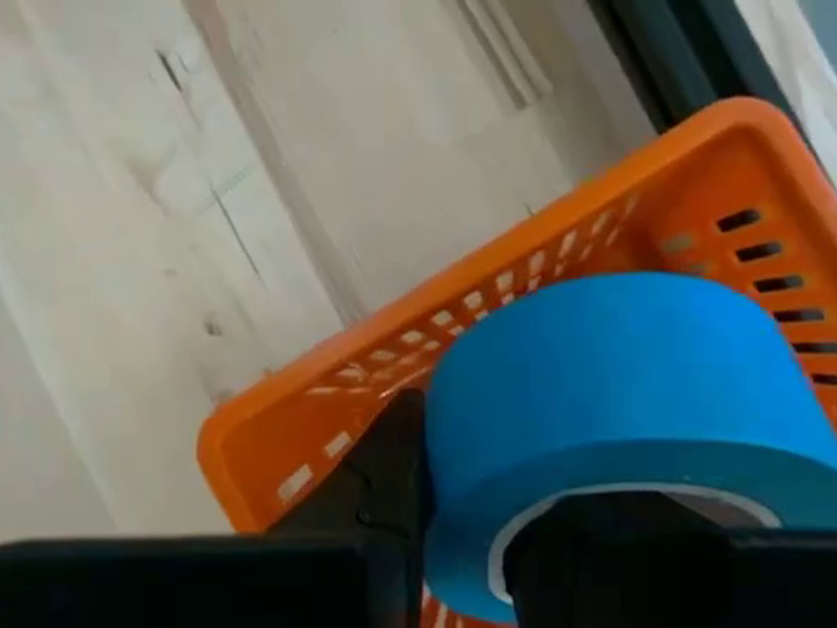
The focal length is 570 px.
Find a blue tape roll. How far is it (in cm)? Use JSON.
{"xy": [625, 384], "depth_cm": 7.0}
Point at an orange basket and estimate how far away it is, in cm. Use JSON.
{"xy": [717, 208], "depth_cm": 11.0}
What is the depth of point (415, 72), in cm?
15.1
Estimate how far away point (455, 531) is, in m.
0.077
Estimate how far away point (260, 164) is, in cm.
15.6
